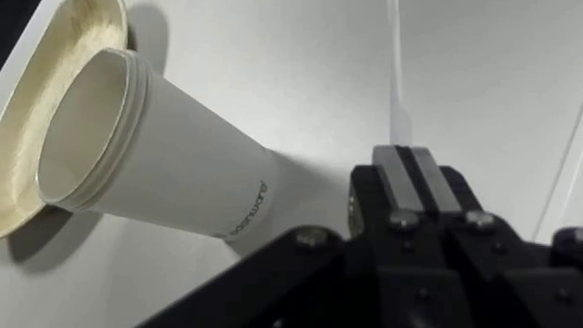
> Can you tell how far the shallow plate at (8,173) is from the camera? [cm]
61.6 centimetres.
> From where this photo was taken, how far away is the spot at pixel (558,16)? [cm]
24.8 centimetres.
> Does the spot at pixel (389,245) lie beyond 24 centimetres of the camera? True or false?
False.
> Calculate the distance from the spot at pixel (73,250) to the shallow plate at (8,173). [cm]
18.6 centimetres.
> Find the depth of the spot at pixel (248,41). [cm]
40.8 centimetres.
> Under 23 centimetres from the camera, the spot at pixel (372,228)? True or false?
True.
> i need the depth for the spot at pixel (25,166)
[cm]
60.8 centimetres.
